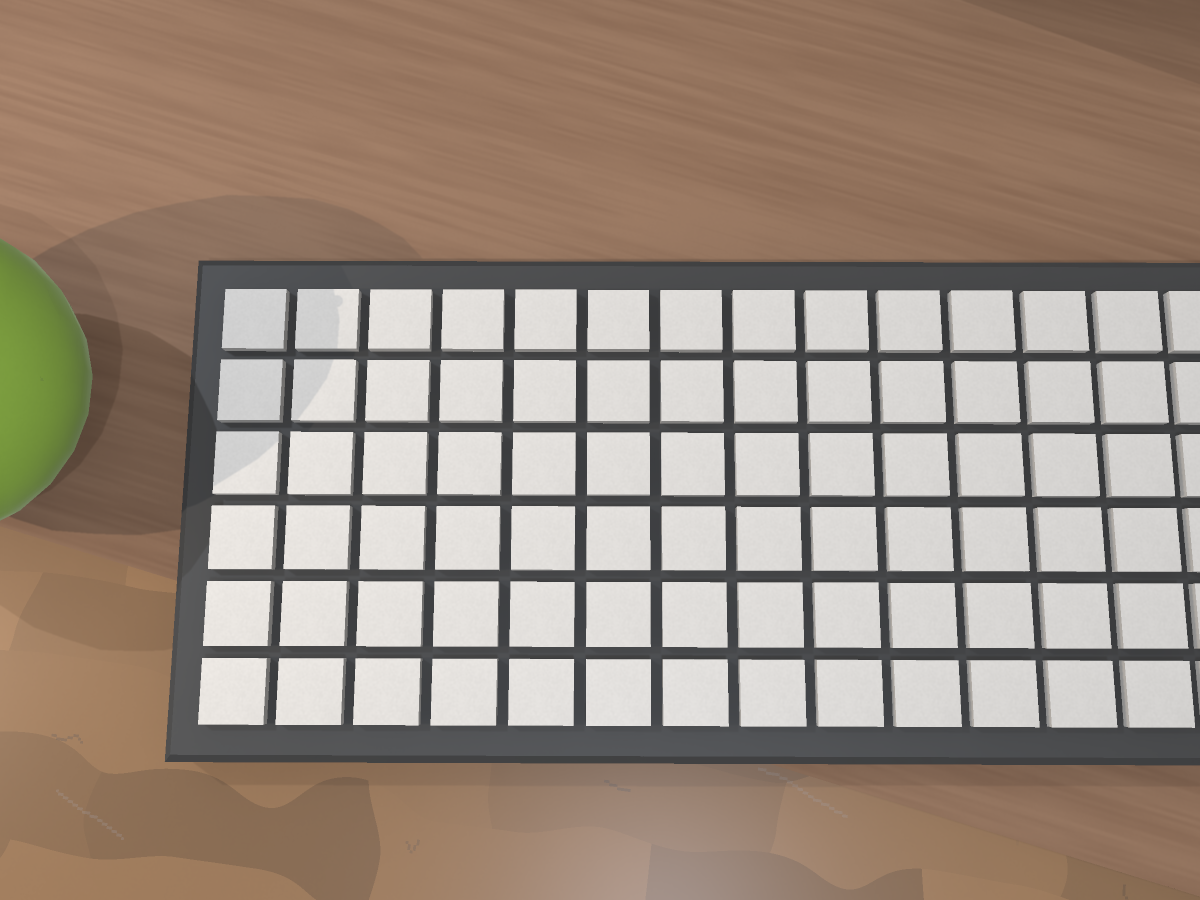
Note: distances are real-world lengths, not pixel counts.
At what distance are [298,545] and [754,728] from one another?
123 millimetres

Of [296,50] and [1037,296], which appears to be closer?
[1037,296]

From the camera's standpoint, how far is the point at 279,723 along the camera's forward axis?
263 mm

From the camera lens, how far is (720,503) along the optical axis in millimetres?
275

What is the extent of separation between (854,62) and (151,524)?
0.23m

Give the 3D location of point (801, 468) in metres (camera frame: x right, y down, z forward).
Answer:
(0.052, 0.005, 0.276)

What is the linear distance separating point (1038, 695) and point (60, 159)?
0.30 m

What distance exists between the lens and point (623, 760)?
265 mm

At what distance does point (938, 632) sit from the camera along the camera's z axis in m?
0.27

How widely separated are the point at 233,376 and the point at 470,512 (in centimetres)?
7.1

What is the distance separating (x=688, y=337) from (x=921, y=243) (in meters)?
0.08

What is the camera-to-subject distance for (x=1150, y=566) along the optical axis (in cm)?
26.9

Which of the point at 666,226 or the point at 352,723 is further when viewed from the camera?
the point at 666,226

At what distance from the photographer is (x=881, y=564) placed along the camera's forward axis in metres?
0.27

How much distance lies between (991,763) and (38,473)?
242mm

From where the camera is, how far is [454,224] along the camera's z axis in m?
0.30

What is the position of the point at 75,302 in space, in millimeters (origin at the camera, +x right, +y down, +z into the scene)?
(-146, -41, 298)

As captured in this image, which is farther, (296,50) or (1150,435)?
(296,50)

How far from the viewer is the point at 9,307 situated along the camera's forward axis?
24.1 centimetres

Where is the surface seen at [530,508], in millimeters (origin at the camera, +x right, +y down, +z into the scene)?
(-18, 15, 272)

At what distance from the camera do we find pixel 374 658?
0.27 meters
